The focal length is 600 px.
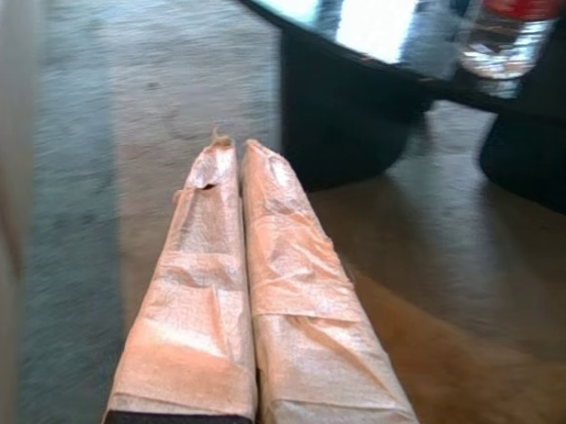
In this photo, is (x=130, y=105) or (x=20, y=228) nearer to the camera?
(x=20, y=228)

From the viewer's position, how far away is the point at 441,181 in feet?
3.707

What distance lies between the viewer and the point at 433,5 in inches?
25.96

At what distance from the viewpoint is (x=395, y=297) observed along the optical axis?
36.97 inches

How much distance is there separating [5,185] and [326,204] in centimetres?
59.9

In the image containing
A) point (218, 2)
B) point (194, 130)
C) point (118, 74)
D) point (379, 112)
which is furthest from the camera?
point (218, 2)

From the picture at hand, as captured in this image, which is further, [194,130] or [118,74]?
[118,74]

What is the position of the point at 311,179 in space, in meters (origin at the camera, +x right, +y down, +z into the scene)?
(0.045, -0.055, 1.037)

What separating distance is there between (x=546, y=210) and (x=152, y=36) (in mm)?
895

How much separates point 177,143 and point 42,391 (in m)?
0.531

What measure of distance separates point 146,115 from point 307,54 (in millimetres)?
455

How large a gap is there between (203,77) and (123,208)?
0.419 metres

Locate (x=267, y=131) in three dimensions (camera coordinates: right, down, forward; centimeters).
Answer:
(-3.3, -15.5, 116.3)

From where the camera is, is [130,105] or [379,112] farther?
[130,105]

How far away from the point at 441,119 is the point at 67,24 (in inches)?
34.53

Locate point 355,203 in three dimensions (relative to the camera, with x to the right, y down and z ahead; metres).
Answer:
(0.119, -0.015, 1.065)

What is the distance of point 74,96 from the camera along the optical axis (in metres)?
1.177

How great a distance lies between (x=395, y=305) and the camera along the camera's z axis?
93.1cm

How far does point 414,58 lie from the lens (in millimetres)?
583

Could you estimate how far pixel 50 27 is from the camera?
1352 millimetres

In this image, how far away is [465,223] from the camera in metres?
1.065

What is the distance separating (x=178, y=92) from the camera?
1228mm

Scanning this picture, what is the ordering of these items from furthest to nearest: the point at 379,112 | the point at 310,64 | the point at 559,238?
the point at 559,238 → the point at 379,112 → the point at 310,64
